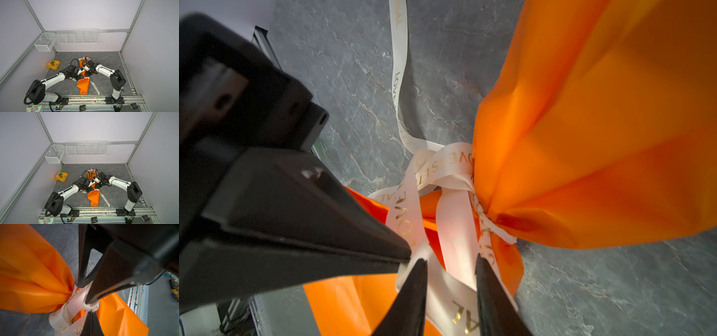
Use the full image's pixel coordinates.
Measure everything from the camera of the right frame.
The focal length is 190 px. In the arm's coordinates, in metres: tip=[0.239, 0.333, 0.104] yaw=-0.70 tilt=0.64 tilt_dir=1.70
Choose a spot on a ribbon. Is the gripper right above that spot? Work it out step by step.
Ribbon: pixel (455, 221)
Spot straight below the gripper: (449, 269)
Error right in the picture ≈ -0.011 m (measured parallel to the ground, though from here the point appears right of the landing spot)
Error up in the picture ≈ 0.013 m
Picture right, in the arm's axes = (cos(yaw), sin(yaw)) = (cos(-0.70), sin(-0.70)) = (0.765, -0.644)
Picture up, in the arm's axes = (-sin(yaw), cos(yaw)) = (0.644, 0.765)
Move = error right × picture right + error up × picture up = -0.011 × (0.765, -0.644) + 0.013 × (0.644, 0.765) = (0.000, 0.017) m
Target = tip + move = (0.239, 0.333) + (0.000, 0.017) = (0.239, 0.350) m
Distance to move = √(0.000² + 0.017²) = 0.017 m
Lined up (within 0.02 m)? 0.017 < 0.02, so yes
